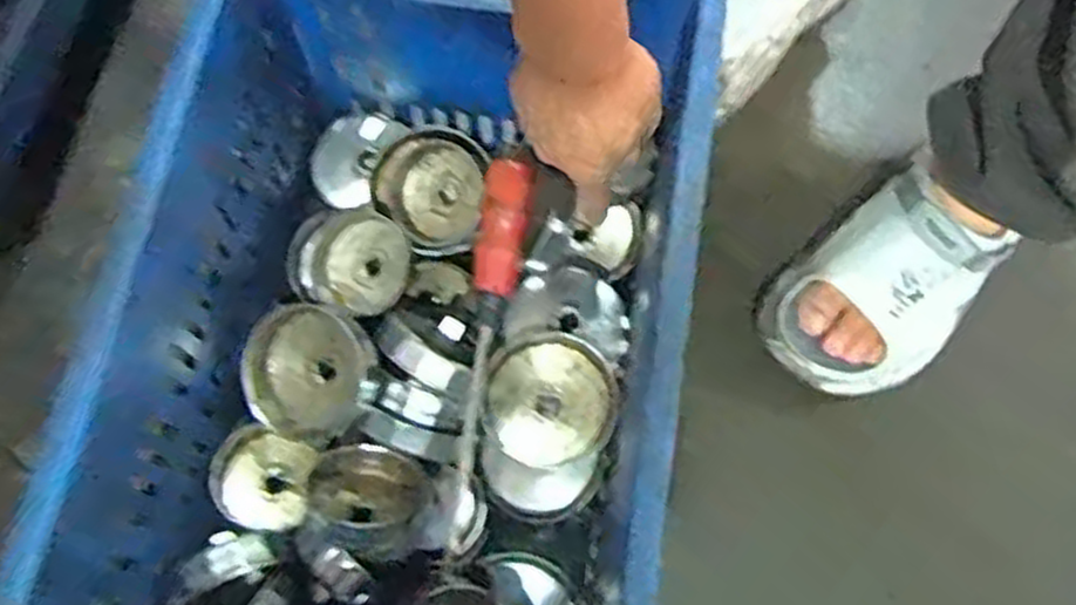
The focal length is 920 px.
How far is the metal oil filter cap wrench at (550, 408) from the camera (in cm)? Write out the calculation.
Edge pixels: (547, 332), (547, 468)
Physical size across the line of sight: about 9.7 cm
Apparent size = 468 - 332 = 136 px
Distance from the camera = focal length * physical size / apparent size = 920 * 9.7 / 136 = 65.6 cm
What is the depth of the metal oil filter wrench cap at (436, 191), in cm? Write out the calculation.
Edge pixels: (435, 128), (435, 253)
Physical size across the line of sight: about 9.9 cm
Apparent size = 253 - 128 = 125 px
Distance from the camera = focal length * physical size / apparent size = 920 * 9.9 / 125 = 72.9 cm
